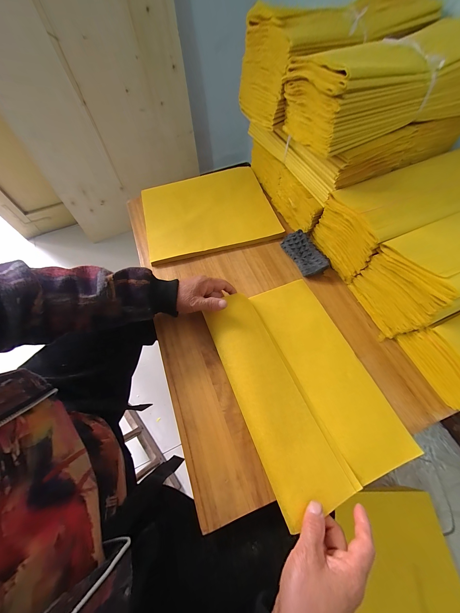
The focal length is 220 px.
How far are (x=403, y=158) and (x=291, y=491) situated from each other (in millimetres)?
579

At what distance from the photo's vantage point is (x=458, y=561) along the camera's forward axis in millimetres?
585

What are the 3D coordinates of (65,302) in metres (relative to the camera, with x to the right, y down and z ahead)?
(-0.224, -0.005, 0.305)

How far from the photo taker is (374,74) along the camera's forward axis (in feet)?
0.967

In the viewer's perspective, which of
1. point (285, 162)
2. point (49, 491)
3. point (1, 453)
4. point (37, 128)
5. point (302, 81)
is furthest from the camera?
point (37, 128)

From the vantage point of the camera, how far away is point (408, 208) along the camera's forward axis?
36.0 cm

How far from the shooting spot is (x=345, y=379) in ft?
1.170

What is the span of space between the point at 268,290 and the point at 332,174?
22.2 cm

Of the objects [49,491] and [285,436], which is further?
[285,436]

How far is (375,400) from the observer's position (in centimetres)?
33.8

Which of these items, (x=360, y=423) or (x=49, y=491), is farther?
(x=360, y=423)

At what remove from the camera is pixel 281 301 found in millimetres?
424

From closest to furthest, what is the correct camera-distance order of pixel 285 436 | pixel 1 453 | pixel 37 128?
pixel 1 453 < pixel 285 436 < pixel 37 128

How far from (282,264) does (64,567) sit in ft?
1.572

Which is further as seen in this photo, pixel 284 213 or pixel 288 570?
pixel 284 213

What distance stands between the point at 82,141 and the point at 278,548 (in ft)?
3.757

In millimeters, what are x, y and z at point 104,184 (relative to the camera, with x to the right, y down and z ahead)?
(-504, -489, 901)

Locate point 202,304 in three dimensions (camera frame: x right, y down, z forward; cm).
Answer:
(-4.3, -0.3, 35.6)

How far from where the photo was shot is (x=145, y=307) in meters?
0.345

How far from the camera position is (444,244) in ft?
1.047

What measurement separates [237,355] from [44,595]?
27.3 cm

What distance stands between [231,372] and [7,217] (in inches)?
49.35

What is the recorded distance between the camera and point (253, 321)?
0.390m
